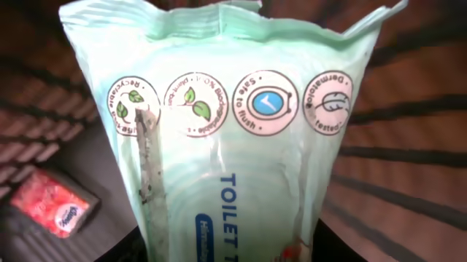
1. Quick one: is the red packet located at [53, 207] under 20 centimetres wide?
yes
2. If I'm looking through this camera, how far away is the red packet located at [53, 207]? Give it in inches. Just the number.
10.3
